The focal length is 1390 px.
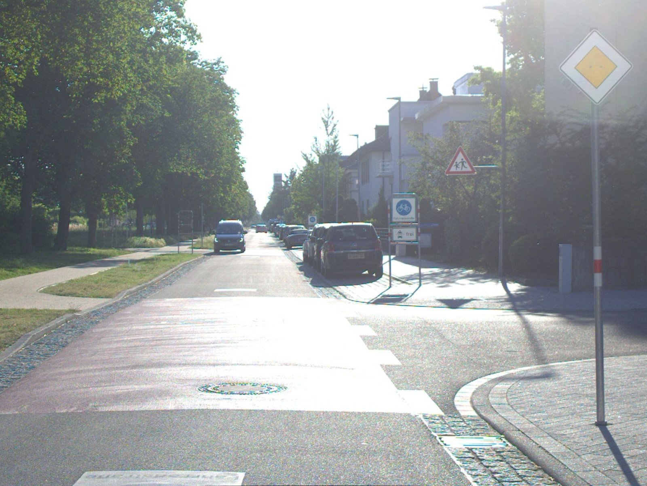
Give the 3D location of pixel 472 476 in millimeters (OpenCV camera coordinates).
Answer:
(960, 1492, 8953)

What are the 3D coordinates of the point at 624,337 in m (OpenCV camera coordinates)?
(4.08, 1.27, 18.86)

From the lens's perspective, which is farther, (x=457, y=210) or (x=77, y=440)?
(x=457, y=210)

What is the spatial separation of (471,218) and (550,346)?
3158 centimetres

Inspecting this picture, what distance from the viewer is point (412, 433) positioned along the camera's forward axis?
1074 centimetres

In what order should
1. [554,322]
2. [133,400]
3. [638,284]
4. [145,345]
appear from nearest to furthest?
[133,400], [145,345], [554,322], [638,284]

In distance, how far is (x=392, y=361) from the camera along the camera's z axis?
626 inches

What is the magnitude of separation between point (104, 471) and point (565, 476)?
9.76 ft

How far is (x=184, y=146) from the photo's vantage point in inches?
2719

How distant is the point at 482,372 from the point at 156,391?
152 inches

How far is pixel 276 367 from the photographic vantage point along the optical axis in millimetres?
15118

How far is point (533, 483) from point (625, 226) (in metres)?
25.8

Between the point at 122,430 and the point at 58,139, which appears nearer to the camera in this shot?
the point at 122,430

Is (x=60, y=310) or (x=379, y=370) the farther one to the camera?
(x=60, y=310)

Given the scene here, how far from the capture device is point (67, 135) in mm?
55905

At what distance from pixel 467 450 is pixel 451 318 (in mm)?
12680

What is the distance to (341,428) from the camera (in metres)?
10.9

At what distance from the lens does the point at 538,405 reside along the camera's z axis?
12.3 metres

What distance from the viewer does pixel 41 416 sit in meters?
11.6

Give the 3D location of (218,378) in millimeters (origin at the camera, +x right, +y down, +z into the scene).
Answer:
(-1071, 1365, 14131)

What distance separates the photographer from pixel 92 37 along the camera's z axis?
32.3 m

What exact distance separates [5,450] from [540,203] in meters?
25.1

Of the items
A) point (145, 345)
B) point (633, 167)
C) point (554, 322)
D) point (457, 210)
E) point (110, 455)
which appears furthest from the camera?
point (457, 210)
